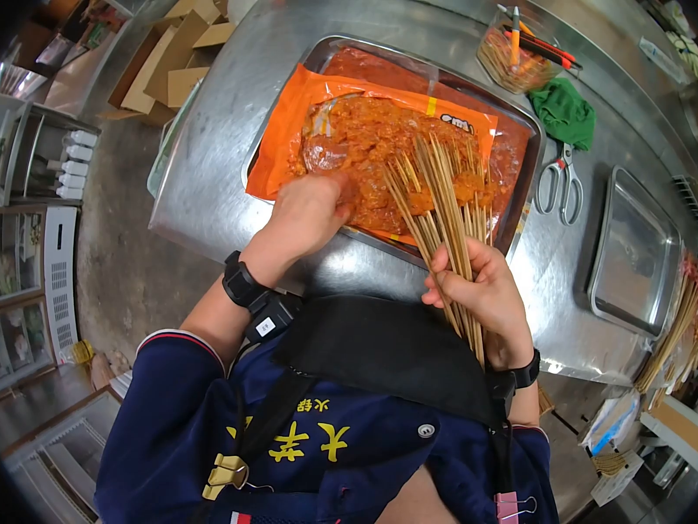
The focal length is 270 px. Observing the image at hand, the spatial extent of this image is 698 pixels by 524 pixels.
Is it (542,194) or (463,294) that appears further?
(542,194)

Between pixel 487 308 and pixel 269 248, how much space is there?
0.698ft

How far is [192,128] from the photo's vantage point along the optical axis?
38.3 cm

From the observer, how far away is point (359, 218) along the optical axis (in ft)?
1.126

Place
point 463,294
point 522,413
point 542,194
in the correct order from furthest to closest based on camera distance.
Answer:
point 542,194, point 522,413, point 463,294

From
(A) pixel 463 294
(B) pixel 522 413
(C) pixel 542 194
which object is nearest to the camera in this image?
(A) pixel 463 294

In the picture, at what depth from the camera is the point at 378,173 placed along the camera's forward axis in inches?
12.71

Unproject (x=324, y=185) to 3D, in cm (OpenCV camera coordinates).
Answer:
(-2.6, -7.9, 27.2)

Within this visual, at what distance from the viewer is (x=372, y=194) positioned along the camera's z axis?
0.323 metres

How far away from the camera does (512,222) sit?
327mm

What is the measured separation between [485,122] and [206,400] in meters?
0.443

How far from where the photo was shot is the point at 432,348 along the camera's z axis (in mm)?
225

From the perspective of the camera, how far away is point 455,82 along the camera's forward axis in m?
0.316

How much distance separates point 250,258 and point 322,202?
9.3 cm

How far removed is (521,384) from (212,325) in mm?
357

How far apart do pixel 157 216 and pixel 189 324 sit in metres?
0.267

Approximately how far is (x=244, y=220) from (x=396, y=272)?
0.789 ft

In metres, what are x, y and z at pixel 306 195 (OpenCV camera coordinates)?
(-0.045, -0.068, 0.270)

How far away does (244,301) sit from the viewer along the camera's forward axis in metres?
0.262

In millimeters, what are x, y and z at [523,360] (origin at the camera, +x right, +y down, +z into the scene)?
(182, 105, 225)

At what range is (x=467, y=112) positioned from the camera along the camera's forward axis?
0.302 metres

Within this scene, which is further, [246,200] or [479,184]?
[246,200]
